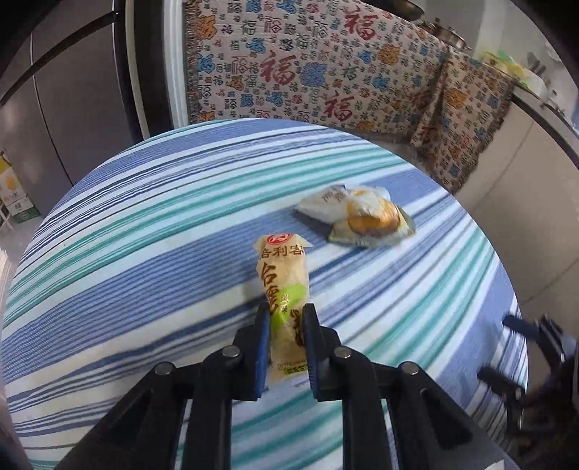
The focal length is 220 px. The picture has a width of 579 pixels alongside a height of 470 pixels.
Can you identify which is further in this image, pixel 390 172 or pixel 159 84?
pixel 159 84

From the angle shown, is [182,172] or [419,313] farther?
[182,172]

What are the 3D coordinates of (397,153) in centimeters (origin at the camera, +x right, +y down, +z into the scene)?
(55.4, -47.2, 91.4)

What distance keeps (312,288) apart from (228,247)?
7.3 centimetres

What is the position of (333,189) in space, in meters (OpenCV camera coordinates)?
(0.041, -0.050, 0.178)

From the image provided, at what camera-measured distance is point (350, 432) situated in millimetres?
42

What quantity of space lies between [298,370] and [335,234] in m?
0.12

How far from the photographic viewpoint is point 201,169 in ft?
0.74

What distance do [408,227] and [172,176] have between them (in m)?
0.24

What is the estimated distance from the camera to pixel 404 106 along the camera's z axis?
27.08 inches

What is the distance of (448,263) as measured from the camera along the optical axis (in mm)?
196

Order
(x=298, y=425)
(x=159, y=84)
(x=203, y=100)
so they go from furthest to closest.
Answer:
(x=203, y=100), (x=159, y=84), (x=298, y=425)

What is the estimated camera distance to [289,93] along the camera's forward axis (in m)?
0.62

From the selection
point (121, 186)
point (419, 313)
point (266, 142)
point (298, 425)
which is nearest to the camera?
point (298, 425)

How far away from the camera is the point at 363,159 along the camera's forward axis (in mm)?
283

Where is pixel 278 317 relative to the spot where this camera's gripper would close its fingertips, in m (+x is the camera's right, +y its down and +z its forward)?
(-0.003, 0.000, -0.023)

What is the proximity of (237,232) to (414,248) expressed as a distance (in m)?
0.17

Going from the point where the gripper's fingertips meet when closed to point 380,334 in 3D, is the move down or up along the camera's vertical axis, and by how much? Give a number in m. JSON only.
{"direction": "down", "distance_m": 0.030}

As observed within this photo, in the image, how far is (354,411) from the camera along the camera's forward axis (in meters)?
0.05

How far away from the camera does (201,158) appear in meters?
0.24

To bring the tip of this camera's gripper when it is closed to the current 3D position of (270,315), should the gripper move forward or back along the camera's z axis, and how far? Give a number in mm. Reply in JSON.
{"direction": "back", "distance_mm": 24}

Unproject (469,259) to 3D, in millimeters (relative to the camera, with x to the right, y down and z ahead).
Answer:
(229, 12, 206)

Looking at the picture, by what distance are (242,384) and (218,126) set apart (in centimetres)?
33.6

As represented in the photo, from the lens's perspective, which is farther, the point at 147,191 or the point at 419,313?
the point at 147,191

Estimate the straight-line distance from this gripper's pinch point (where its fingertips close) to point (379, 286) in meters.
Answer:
0.09

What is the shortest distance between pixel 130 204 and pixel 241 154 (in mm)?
143

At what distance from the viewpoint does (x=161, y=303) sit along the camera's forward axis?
0.14 meters
